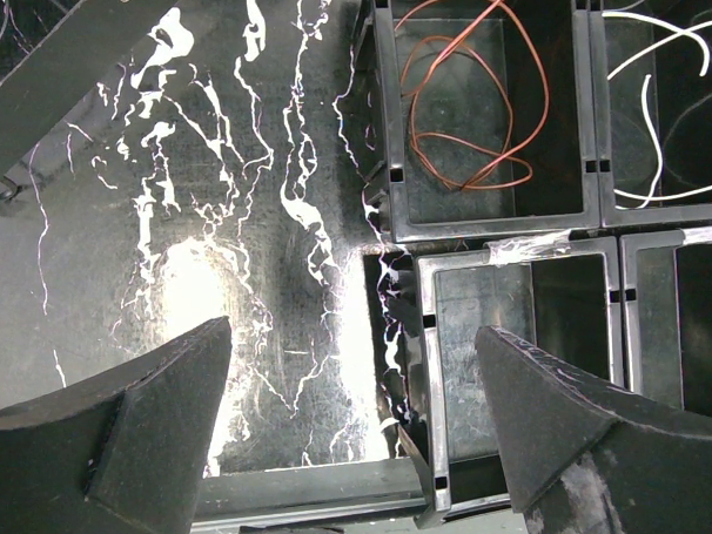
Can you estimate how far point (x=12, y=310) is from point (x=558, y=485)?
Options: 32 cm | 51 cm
32 cm

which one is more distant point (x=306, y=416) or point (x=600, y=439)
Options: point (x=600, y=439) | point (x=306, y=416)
point (x=306, y=416)

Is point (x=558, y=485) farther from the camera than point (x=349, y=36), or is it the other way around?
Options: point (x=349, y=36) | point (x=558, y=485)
point (x=349, y=36)

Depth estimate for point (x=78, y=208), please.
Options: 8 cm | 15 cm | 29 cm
29 cm

